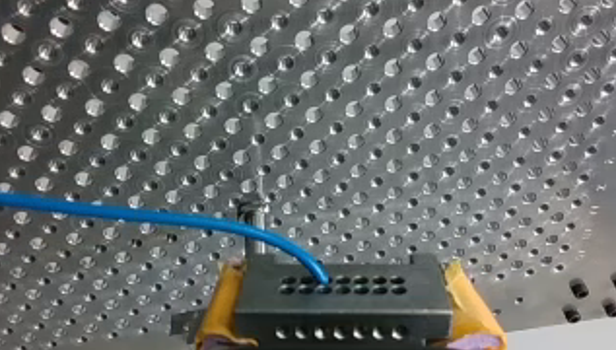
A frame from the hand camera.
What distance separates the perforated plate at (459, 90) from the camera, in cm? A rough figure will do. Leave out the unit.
29
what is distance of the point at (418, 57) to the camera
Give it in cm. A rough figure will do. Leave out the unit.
28
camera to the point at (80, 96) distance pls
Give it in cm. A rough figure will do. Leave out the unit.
27
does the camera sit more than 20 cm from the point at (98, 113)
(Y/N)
Y
